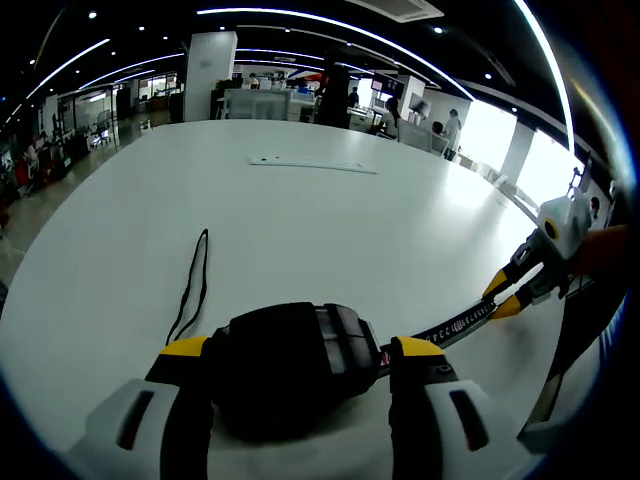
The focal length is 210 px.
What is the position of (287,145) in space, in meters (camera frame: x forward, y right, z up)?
(0.528, -0.065, 0.270)

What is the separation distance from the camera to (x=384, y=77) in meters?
2.700

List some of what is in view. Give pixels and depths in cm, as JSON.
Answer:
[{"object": "chunky black tape measure case", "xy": [285, 379], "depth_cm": 6.0}]

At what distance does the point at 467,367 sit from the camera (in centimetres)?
14.2

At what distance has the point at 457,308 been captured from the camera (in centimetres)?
20.0

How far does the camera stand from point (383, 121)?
2.705m

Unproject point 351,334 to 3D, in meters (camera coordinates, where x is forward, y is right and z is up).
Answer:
(0.078, 0.016, -0.036)

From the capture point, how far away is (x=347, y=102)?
2390 millimetres

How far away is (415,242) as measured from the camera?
0.934ft

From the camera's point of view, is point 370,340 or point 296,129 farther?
point 296,129

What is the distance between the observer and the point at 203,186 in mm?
297

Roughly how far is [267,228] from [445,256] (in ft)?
0.851

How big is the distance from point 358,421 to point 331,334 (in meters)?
0.099

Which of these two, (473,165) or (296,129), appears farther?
(473,165)

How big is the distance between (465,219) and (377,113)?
136.65 inches

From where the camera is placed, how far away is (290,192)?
323 millimetres

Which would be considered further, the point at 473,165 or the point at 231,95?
the point at 473,165

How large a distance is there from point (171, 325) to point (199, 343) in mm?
75
